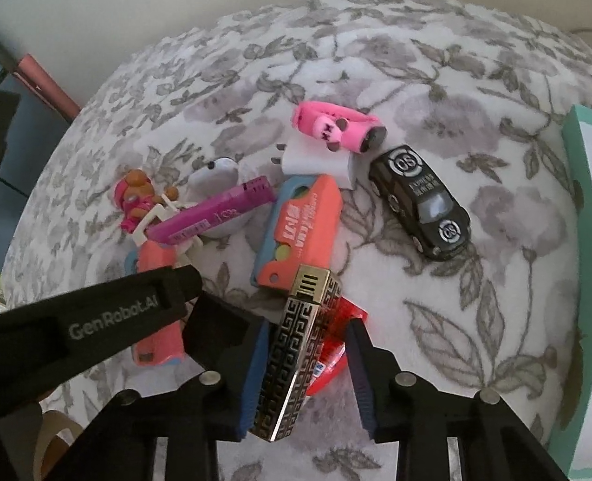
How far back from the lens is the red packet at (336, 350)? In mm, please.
About 124 mm
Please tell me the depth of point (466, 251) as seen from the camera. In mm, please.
About 137 mm
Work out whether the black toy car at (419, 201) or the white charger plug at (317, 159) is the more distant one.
The white charger plug
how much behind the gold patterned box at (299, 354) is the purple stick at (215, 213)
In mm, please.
About 49 mm
